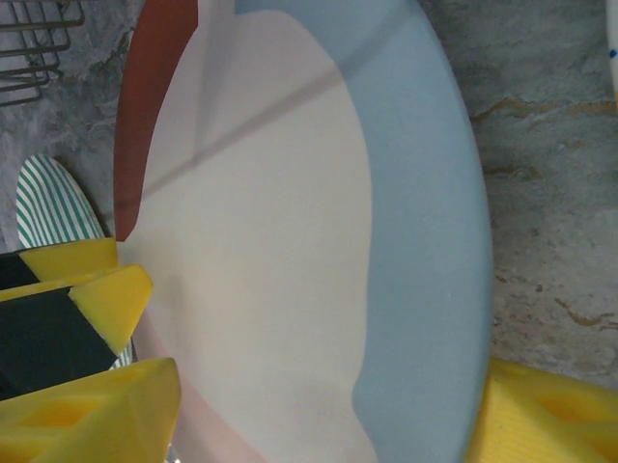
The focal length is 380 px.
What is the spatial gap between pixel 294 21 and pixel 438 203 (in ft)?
0.25

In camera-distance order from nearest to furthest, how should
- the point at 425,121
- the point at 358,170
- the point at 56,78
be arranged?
the point at 425,121 < the point at 358,170 < the point at 56,78

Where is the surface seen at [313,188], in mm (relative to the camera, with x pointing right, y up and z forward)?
(1, 15, 129)

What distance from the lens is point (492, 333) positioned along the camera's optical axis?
110mm

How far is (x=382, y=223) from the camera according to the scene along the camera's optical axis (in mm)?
102

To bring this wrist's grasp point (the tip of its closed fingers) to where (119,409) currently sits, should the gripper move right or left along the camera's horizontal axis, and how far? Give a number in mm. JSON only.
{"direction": "left", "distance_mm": 35}

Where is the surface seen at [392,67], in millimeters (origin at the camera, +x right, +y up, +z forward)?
(20, 39, 90)

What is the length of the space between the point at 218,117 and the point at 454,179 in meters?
0.12

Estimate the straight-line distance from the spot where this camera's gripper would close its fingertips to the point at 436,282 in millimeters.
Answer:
38

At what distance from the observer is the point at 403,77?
0.09m

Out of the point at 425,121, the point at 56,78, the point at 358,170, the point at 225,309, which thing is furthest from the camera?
the point at 56,78

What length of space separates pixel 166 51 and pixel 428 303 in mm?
168

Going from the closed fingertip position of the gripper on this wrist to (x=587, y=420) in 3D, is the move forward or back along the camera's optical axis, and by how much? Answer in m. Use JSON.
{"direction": "back", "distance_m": 0.030}

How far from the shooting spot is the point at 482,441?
3.06 inches

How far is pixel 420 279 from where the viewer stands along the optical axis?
9.0cm

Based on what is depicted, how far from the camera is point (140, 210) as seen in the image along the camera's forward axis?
236 mm

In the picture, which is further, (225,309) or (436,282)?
(225,309)

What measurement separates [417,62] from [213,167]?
0.11 meters

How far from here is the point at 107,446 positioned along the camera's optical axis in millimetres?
63

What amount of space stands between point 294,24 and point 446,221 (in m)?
0.08

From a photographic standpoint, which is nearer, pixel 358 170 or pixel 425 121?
pixel 425 121

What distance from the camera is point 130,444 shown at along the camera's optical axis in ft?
0.23

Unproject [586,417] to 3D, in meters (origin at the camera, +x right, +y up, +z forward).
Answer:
(0.050, -0.033, 0.067)

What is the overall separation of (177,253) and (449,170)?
0.18 metres

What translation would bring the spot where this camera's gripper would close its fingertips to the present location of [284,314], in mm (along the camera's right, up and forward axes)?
(-12, 0, 66)

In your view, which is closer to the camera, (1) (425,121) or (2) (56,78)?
(1) (425,121)

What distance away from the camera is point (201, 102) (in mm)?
169
